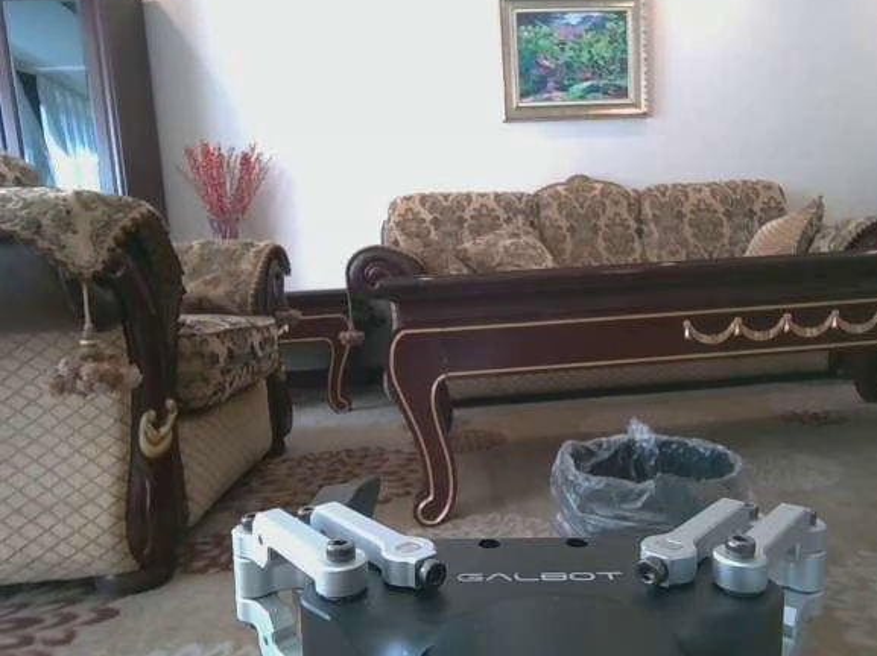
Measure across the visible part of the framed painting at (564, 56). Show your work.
True span: about 76.8 cm
Endpoints: (503, 56), (646, 56)
Apparent span = 646 - 503 = 143 px
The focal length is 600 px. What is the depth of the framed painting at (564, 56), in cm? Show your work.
Distance = focal length * true span / apparent span = 600 * 76.8 / 143 = 322.2 cm
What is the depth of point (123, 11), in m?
2.758
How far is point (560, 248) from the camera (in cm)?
294.6
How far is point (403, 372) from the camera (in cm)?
119.3
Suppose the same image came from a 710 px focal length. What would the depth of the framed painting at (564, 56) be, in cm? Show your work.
Distance = focal length * true span / apparent span = 710 * 76.8 / 143 = 381.3 cm
